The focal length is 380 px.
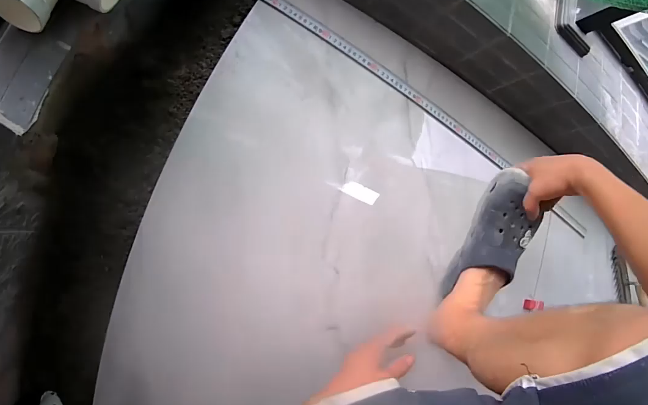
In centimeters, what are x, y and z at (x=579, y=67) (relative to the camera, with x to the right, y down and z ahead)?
(50.7, -27.2, 59.1)

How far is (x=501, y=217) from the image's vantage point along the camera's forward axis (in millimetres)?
510

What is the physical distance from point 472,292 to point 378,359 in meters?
0.183

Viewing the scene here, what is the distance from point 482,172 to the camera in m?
0.661

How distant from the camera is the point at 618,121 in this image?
632mm

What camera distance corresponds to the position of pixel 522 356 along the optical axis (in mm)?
295

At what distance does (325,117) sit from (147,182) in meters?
0.283

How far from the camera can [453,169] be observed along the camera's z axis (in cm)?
64.2

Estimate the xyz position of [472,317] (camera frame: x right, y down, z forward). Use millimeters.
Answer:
(202, 163, 478)

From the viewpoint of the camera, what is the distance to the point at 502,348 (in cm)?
34.1

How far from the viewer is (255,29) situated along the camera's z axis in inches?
20.87

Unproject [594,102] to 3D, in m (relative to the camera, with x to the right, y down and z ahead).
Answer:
(0.545, -0.202, 0.602)

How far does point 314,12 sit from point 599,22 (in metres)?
0.562

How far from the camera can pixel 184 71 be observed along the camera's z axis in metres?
0.508

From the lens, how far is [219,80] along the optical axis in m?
0.509

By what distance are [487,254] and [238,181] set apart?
14.85 inches
